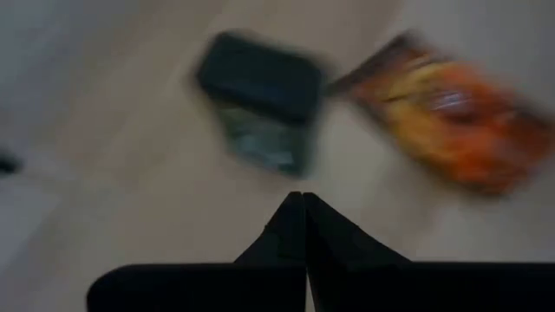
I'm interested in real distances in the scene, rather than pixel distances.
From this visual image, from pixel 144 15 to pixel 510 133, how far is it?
0.912 feet

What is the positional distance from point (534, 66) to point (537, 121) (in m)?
0.07

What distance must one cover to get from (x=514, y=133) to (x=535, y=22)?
0.11 metres

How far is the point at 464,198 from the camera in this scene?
0.17 m

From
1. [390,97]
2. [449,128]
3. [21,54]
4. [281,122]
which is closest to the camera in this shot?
[281,122]

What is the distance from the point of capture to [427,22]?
0.21 metres

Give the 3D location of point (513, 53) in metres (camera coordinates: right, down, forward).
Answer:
(0.166, -0.075, 0.197)

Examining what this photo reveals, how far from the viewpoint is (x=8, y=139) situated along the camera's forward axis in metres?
0.20

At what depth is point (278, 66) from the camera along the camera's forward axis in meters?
0.11

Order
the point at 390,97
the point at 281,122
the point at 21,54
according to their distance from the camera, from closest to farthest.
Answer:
the point at 281,122 < the point at 390,97 < the point at 21,54

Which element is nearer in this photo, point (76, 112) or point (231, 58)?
point (231, 58)

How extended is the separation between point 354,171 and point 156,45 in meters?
0.18

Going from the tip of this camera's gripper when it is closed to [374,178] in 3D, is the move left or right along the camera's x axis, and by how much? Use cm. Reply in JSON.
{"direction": "right", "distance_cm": 4.9}

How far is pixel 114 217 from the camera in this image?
17.8cm

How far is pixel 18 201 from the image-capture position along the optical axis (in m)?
0.19

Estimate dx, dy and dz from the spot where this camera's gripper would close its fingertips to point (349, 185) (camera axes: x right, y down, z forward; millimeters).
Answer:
(33, -2, 64)

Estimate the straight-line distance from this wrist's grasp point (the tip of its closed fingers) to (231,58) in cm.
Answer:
6.7

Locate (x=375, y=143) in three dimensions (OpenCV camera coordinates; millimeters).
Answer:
(63, -10, 182)

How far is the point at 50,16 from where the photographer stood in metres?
0.24

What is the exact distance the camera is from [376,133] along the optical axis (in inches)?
7.25

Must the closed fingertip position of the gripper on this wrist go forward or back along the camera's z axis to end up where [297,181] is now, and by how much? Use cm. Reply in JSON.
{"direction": "forward", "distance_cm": 6.7}

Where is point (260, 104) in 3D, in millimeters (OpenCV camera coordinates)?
(-7, -21, 108)

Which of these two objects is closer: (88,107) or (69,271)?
(69,271)

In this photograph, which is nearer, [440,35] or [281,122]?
[281,122]

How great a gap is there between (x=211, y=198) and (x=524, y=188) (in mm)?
190

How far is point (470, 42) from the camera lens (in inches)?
7.99

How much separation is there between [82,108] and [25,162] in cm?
5.3
